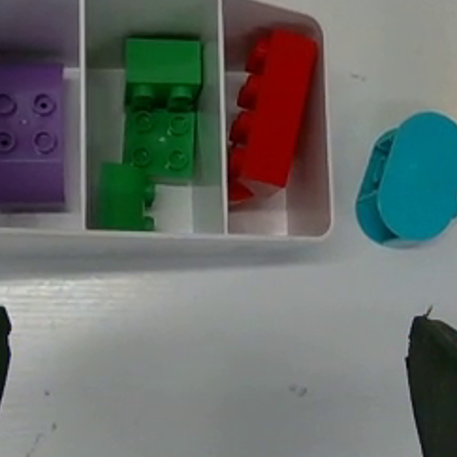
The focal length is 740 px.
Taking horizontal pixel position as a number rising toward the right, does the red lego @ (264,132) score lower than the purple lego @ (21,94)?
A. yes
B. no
B.
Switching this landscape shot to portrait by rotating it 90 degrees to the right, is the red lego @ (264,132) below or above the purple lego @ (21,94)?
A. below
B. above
A.
